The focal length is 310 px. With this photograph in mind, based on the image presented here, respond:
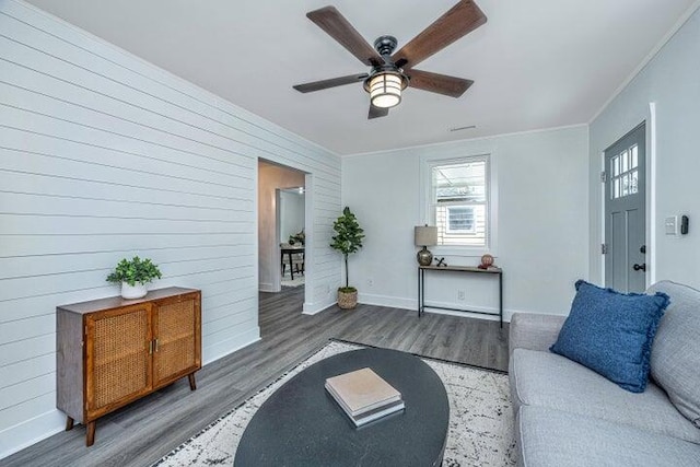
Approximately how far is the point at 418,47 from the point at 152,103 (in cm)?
212

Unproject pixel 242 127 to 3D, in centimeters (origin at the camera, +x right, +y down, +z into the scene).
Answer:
(-116, -114, 330)

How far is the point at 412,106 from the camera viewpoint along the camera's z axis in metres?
3.25

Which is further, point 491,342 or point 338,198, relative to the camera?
point 338,198

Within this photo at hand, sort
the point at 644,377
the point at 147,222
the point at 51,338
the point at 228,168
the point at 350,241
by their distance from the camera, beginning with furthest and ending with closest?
the point at 350,241
the point at 228,168
the point at 147,222
the point at 51,338
the point at 644,377

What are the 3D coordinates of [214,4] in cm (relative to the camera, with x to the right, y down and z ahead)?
(-80, -135, 182)

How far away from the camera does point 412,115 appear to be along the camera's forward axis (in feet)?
11.5

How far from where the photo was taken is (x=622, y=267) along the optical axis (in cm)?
292

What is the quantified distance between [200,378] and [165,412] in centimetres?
48

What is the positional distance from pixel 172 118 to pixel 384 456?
9.36 feet

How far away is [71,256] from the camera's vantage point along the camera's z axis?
2.02 m

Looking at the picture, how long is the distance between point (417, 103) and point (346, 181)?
2.35 metres

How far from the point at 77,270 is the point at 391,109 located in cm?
305

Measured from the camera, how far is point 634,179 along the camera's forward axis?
266cm

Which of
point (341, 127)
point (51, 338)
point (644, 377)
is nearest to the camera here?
point (644, 377)

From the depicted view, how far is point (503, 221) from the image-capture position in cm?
425

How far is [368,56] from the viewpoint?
175cm

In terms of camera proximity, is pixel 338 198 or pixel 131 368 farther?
pixel 338 198

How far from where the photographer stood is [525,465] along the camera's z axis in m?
1.07

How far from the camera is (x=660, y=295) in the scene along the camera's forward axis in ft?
5.05

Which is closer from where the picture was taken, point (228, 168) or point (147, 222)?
point (147, 222)

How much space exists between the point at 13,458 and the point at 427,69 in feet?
12.2

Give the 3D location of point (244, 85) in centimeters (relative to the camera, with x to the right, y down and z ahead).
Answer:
(-96, -134, 279)
